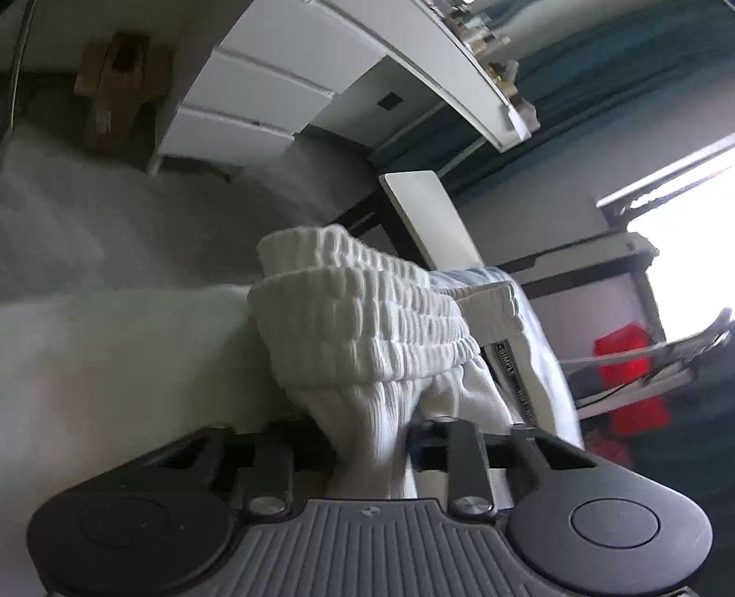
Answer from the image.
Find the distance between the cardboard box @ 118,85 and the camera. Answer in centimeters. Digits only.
58.1
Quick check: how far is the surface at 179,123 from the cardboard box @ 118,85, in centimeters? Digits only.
21.9
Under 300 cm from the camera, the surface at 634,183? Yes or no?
yes
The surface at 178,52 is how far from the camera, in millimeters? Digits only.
632
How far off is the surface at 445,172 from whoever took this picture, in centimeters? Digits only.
149.3
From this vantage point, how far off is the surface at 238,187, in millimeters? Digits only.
1078
